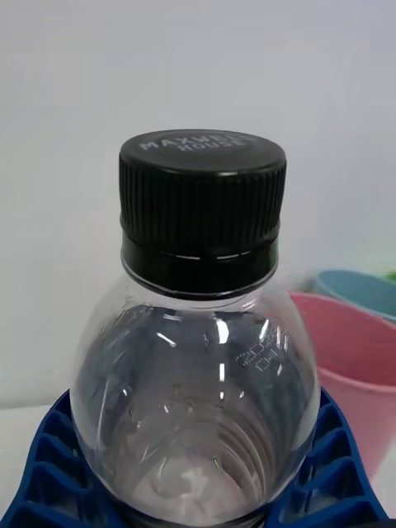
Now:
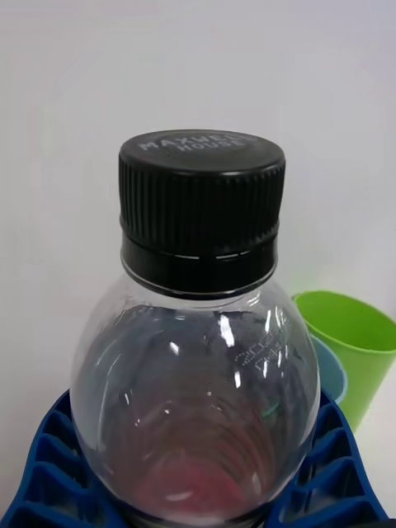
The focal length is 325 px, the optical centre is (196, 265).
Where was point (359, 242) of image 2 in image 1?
out of view
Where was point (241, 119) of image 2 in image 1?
[364, 100]
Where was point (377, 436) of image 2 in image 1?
out of view
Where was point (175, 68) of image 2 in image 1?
[318, 61]
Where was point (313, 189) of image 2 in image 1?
out of view
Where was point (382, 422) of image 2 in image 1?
out of view
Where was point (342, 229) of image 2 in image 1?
out of view
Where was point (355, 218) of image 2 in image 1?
out of view
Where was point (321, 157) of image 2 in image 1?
out of view
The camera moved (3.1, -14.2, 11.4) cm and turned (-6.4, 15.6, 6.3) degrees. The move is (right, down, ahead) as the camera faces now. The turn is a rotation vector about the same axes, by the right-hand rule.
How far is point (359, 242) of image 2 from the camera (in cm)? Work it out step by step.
In image 1: out of view, so can't triangulate
Depth ≈ 57.8 cm
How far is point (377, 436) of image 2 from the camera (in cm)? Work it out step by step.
In image 1: out of view, so can't triangulate
Depth ≈ 57.0 cm
